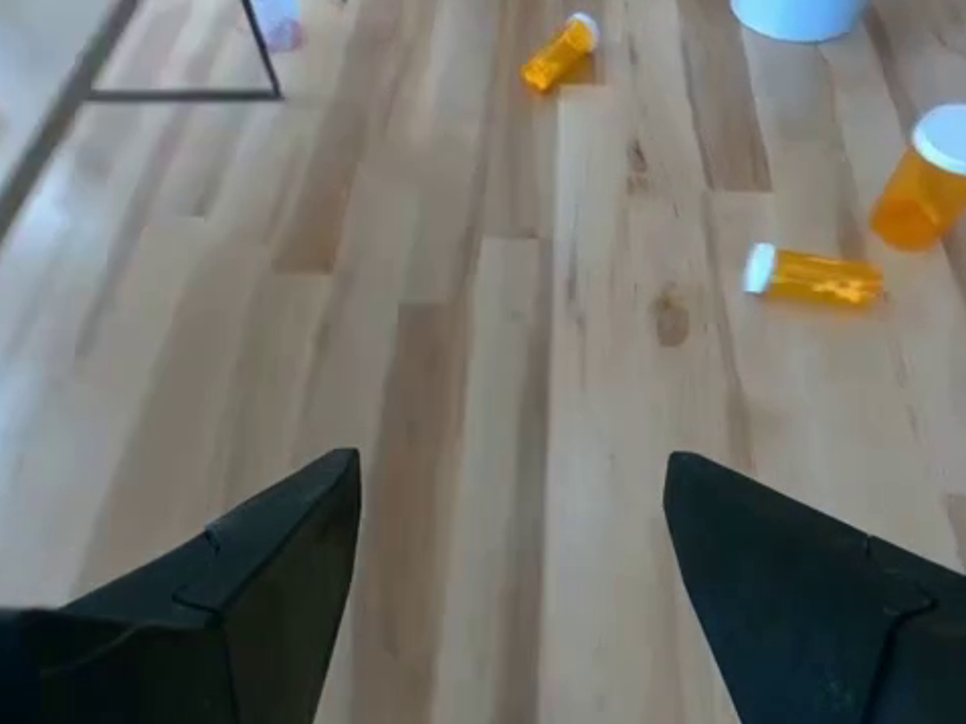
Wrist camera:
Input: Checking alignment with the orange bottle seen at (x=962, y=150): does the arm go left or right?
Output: Right.
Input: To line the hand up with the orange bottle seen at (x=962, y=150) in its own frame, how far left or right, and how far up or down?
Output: Right by 9.4 inches, up by 1.9 inches.
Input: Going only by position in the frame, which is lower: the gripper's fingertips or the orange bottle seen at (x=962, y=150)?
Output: The gripper's fingertips.
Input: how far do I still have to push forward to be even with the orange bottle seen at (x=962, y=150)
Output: 9.8 inches.
